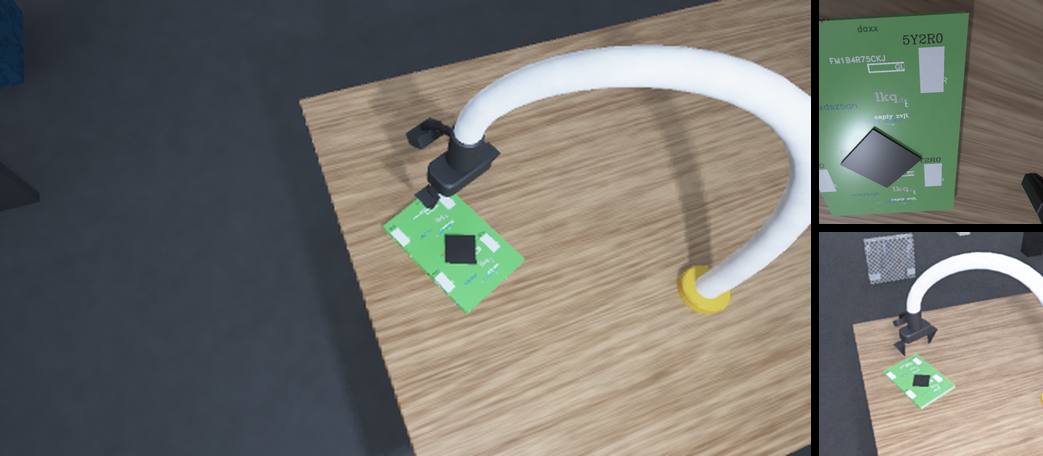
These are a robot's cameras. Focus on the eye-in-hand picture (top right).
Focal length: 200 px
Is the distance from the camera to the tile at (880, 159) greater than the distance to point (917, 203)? No
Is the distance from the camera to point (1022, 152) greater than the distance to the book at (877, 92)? Yes
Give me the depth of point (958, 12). I'd estimate 14.5cm.
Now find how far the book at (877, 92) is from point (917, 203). Somewhere around 15.8cm.
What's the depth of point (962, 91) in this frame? Somewhere near 16.7cm.
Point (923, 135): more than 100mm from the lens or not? Yes
